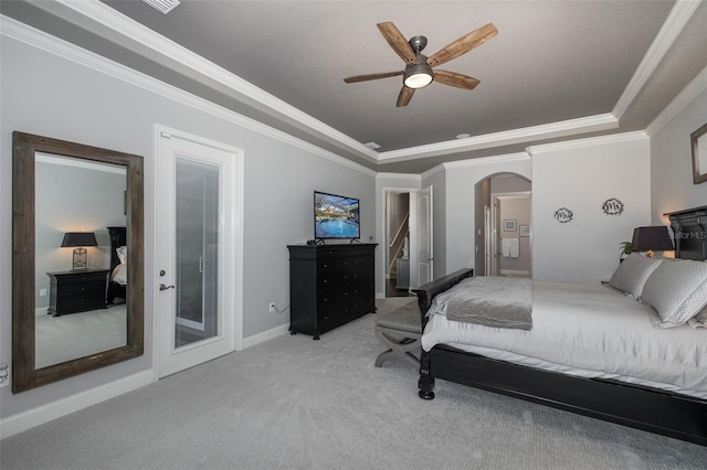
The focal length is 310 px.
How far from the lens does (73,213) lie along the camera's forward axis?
2.26 metres

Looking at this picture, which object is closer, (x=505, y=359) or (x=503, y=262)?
(x=505, y=359)

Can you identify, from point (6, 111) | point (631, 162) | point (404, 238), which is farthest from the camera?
point (404, 238)

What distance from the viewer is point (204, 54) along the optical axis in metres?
2.56

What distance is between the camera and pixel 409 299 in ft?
20.0

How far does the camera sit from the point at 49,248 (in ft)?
6.98

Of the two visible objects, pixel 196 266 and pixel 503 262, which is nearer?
pixel 196 266

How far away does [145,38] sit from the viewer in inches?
88.9

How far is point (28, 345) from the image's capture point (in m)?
1.99

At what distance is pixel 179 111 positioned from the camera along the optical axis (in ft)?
9.50

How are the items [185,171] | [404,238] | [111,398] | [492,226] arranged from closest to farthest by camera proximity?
[111,398] < [185,171] < [492,226] < [404,238]

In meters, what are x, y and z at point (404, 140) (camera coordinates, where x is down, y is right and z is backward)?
(-1.43, 0.78, -4.77)

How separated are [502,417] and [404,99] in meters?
2.53

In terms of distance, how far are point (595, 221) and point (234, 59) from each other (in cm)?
481

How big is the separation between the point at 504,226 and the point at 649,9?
8.04 m

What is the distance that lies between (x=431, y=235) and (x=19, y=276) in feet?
17.6

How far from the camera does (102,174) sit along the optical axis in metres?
2.40

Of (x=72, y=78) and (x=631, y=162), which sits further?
(x=631, y=162)

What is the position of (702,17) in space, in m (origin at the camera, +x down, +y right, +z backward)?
(-1.36, 2.17, -1.96)

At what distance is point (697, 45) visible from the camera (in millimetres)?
2227

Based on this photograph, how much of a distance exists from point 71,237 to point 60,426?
1249 millimetres

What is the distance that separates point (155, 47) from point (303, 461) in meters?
2.96

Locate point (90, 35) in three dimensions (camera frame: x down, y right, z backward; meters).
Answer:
(-1.32, -1.74, -2.08)
